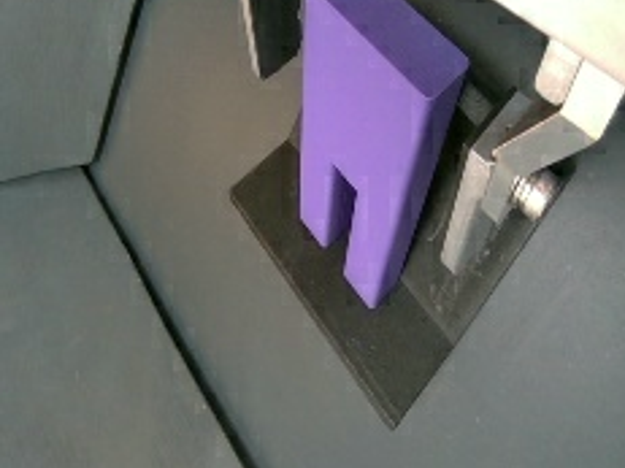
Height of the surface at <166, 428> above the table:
2.8 cm
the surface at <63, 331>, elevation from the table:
4.8 cm
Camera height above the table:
19.2 cm
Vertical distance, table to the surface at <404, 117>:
7.6 cm
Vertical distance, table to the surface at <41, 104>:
3.5 cm
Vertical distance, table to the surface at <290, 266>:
3.4 cm
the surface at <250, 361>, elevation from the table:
0.0 cm
